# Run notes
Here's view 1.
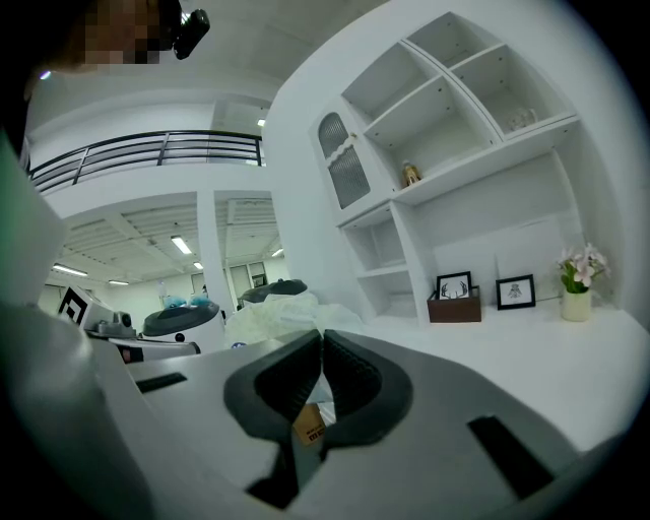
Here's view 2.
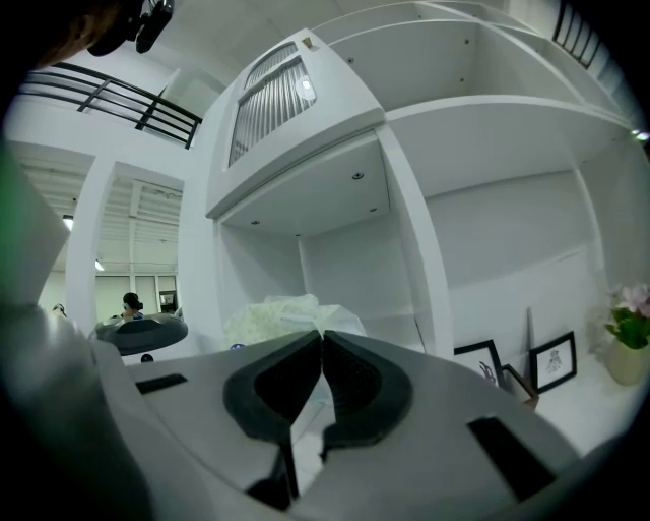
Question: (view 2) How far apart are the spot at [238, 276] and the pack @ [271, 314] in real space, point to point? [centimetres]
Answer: 15cm

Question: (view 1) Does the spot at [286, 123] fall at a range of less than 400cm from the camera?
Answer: yes

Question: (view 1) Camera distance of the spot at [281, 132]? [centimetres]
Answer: 159cm

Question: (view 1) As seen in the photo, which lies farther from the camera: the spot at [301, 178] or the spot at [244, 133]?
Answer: the spot at [244, 133]

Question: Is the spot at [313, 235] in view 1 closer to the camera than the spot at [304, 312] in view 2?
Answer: no

